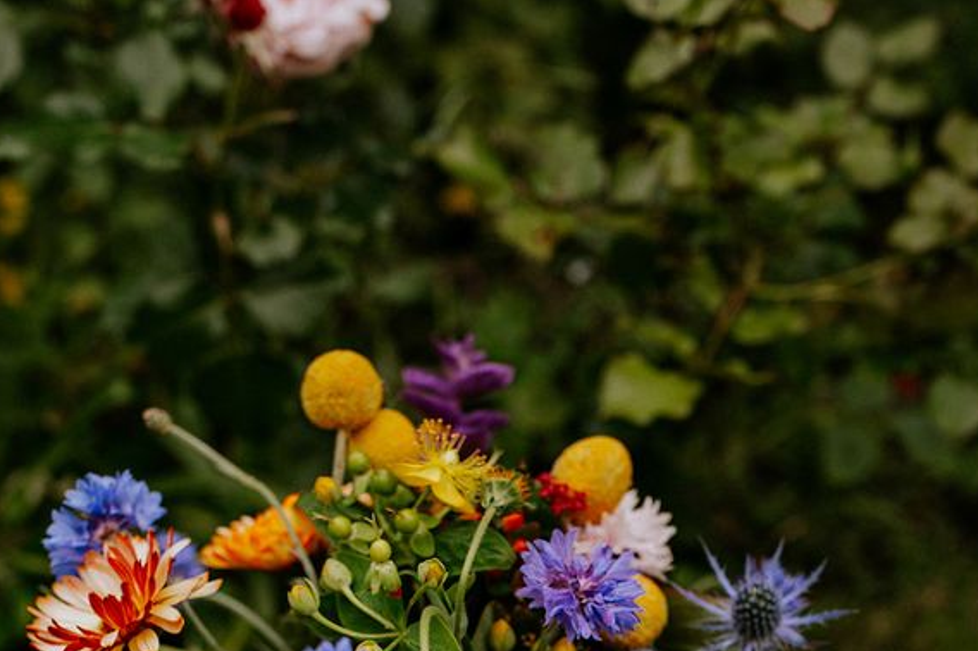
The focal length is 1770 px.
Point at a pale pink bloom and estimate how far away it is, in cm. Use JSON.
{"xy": [634, 534], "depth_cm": 64.1}
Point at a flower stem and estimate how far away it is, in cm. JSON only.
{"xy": [235, 476], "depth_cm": 64.1}
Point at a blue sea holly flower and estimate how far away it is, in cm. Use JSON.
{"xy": [760, 610], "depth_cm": 63.4}
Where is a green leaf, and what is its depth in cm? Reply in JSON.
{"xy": [646, 391], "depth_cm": 89.3}
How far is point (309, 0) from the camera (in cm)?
84.1
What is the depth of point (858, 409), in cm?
106.9
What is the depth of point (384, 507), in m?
0.626
